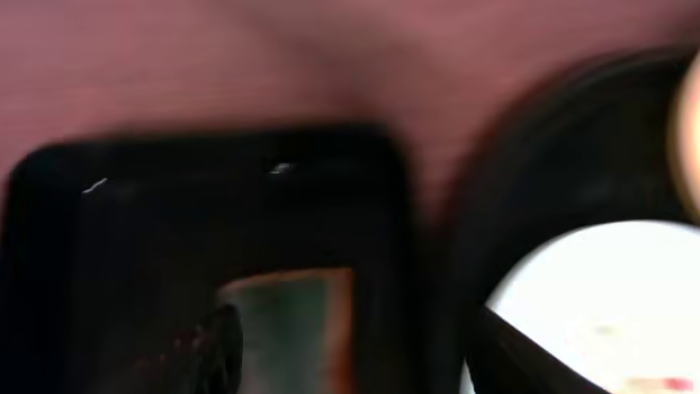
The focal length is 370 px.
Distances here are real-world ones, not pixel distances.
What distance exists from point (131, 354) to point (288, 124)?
145 millimetres

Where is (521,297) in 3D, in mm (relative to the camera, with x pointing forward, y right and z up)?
(188, 89, -52)

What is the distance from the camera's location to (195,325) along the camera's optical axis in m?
0.185

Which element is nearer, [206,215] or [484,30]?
[206,215]

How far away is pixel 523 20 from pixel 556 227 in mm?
141

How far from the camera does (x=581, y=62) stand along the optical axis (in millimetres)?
234

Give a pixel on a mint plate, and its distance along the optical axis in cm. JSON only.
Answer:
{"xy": [610, 309], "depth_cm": 18.9}

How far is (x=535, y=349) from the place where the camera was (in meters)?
0.069

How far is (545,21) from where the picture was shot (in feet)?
0.790

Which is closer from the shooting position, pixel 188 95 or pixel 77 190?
pixel 77 190

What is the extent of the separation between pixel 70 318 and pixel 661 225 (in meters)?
0.307

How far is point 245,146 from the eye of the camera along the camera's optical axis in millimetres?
190

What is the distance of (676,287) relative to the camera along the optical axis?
0.626 feet

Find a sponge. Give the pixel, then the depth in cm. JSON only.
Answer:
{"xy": [290, 324], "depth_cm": 18.6}

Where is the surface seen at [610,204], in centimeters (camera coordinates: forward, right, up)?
(20.4, 14.8, -0.4)

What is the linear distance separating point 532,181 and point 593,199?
1.41 inches

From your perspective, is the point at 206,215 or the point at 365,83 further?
the point at 365,83

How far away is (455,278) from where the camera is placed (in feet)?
0.619

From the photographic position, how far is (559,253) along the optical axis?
0.631ft
